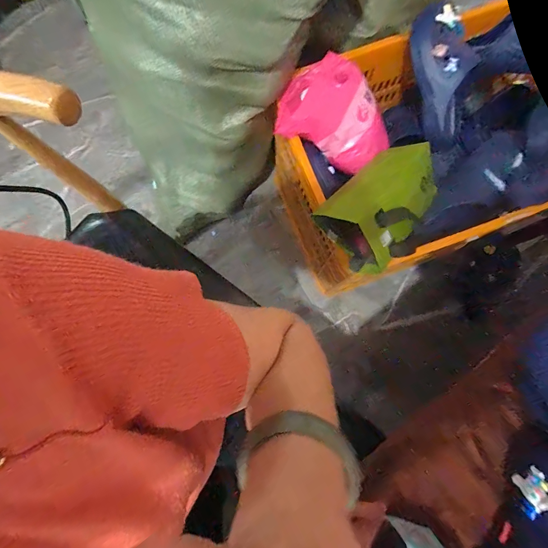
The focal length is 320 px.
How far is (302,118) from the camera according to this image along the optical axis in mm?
605

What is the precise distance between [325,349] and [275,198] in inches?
19.95

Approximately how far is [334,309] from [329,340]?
0.321 feet

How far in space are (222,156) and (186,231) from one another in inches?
12.92

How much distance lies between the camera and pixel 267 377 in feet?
0.75

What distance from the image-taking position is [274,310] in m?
0.28

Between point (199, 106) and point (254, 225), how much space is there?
467 mm

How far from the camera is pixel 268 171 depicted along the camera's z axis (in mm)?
1051

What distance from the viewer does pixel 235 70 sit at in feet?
1.83

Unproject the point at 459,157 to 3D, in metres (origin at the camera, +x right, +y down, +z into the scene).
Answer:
(0.421, -0.264, 0.739)

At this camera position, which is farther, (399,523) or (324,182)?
(324,182)

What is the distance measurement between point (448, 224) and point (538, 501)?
1.879 feet

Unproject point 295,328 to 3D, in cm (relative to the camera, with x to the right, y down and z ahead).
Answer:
(1.8, 4.7, 27.4)

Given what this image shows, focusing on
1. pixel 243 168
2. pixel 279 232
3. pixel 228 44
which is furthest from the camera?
pixel 279 232

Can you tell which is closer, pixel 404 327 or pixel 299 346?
pixel 299 346

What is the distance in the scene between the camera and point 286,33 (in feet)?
1.72

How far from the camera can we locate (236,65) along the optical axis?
1.804 feet

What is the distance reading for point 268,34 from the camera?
51.7 centimetres

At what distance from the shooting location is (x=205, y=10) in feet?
1.56

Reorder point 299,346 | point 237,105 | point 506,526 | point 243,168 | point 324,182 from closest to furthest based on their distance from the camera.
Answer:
1. point 299,346
2. point 506,526
3. point 237,105
4. point 324,182
5. point 243,168

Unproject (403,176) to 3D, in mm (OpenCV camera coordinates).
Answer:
(225, -169, 567)

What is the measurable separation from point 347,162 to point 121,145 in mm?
821

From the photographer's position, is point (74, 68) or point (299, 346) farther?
point (74, 68)
